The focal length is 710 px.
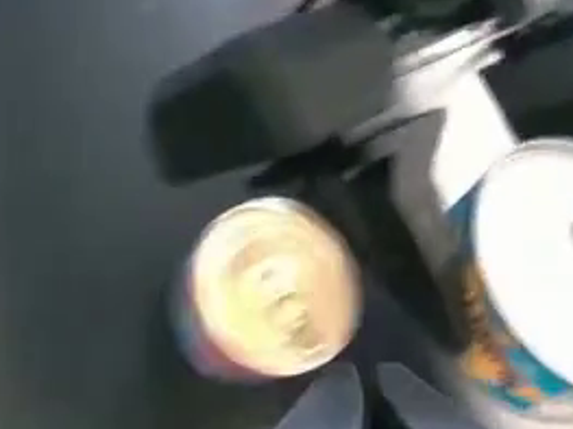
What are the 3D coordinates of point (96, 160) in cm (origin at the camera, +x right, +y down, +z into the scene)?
(-9.8, -2.7, 37.6)

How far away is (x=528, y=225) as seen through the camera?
0.217m

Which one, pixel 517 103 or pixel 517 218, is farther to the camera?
pixel 517 103

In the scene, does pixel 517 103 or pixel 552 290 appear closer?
pixel 552 290

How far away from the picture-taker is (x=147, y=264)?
14.35 inches

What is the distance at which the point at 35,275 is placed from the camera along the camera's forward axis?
335 millimetres

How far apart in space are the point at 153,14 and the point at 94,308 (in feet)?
0.616

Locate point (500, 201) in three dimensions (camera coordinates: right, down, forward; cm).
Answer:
(6.6, -0.4, 21.8)

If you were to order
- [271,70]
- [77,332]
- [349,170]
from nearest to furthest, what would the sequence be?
[271,70] < [349,170] < [77,332]

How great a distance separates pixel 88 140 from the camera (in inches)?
14.90

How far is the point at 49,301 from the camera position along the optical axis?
0.333 meters

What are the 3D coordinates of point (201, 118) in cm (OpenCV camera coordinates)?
(-2.1, -2.3, 17.8)

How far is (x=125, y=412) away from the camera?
0.327m

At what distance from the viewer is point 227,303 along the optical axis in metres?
0.329

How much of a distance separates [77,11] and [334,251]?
19.7 cm

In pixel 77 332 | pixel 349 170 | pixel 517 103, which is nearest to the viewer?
pixel 349 170

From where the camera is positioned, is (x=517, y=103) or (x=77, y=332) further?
(x=77, y=332)

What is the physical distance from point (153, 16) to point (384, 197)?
287 millimetres

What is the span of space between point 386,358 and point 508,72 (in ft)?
0.641

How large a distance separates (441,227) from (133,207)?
21.5cm

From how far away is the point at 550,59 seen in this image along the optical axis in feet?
0.848

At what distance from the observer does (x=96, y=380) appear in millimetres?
327

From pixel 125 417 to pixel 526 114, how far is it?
0.220m
